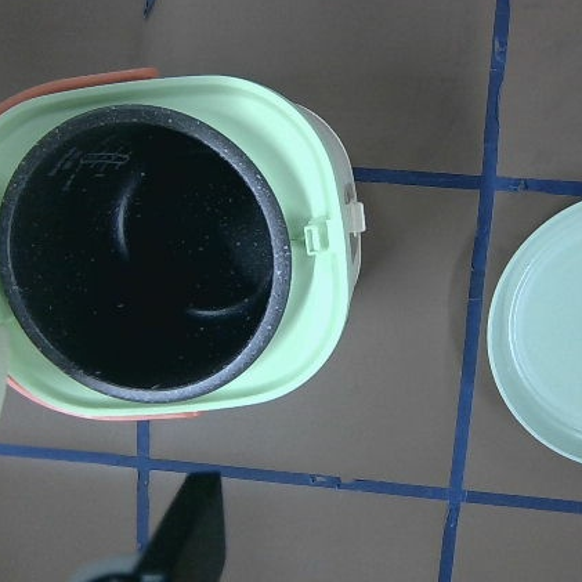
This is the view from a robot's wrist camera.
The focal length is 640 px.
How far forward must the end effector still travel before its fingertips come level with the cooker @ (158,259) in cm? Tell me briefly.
24.2cm in the pointing direction.
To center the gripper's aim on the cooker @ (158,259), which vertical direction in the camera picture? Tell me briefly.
In the picture, up.
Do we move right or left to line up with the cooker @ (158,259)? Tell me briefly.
Left for the cooker @ (158,259).
